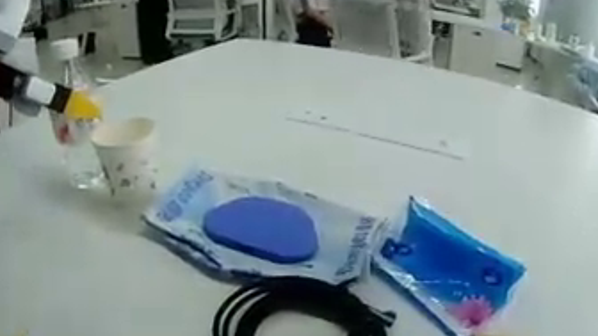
Edge to edge, how wide is the paper cup near (125, 144)?
0.054 metres

